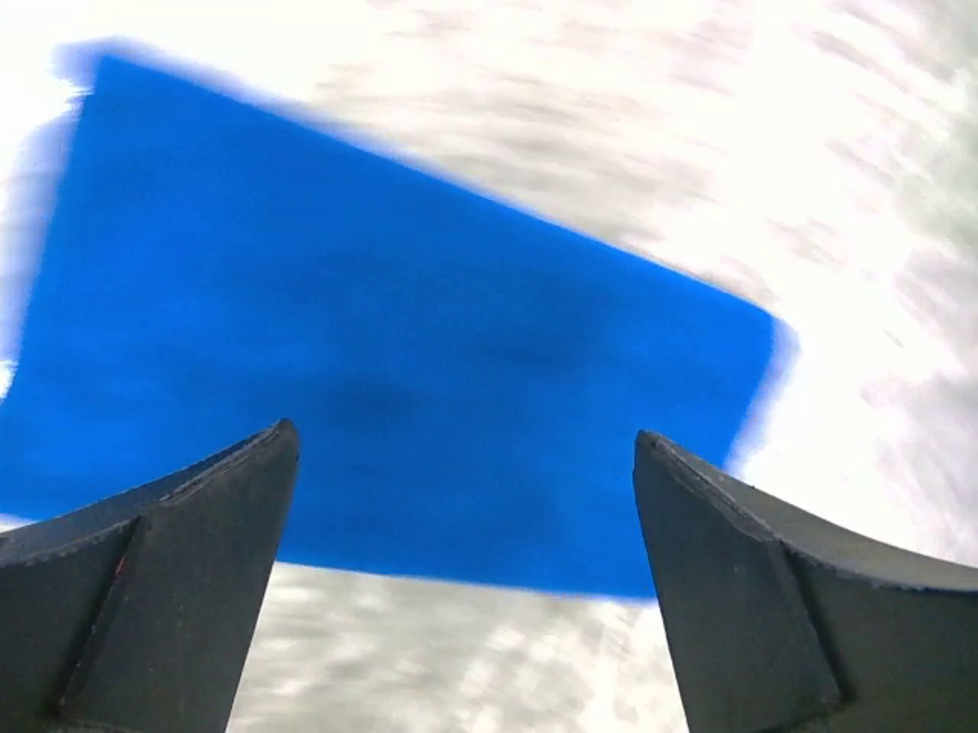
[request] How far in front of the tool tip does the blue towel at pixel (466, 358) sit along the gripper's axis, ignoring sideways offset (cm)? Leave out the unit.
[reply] 8.1
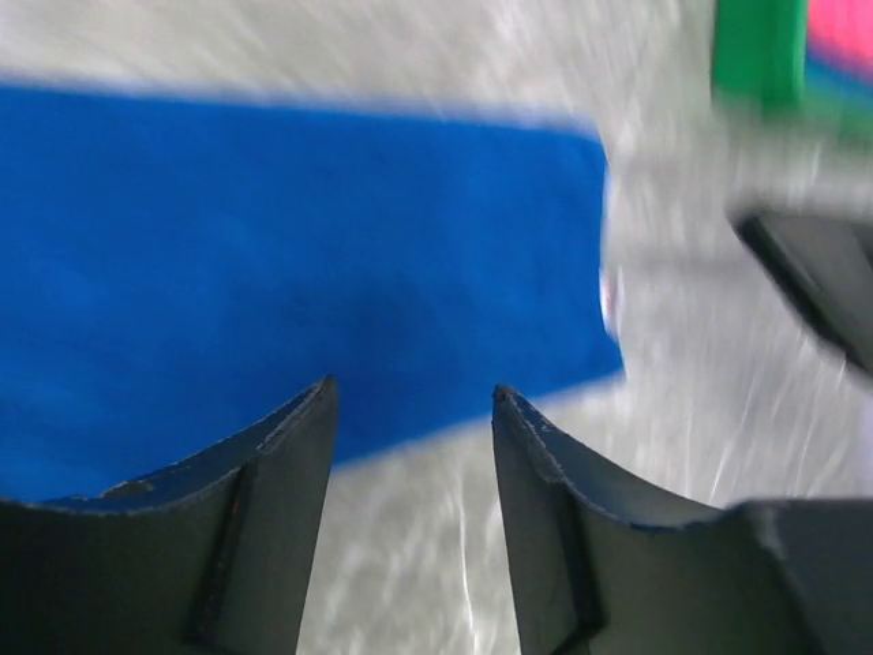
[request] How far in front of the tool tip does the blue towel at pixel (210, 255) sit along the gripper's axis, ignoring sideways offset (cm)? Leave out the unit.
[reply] 7.2
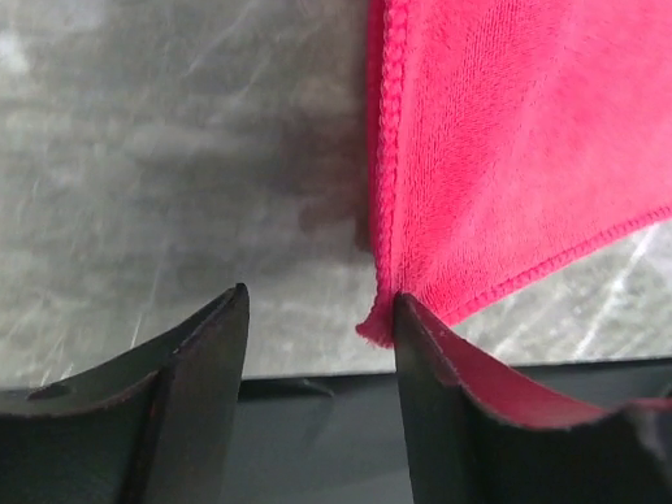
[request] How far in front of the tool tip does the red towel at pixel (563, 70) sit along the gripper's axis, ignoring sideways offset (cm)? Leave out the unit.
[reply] 5.9
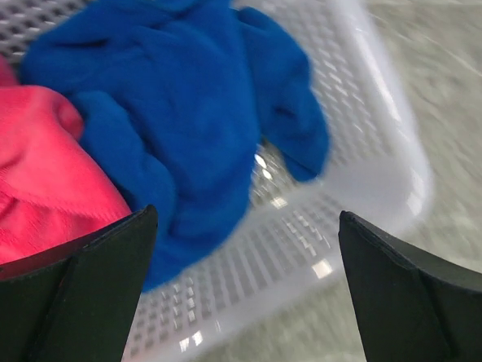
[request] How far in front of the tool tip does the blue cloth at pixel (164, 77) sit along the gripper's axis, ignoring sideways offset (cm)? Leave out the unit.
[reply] 11.5
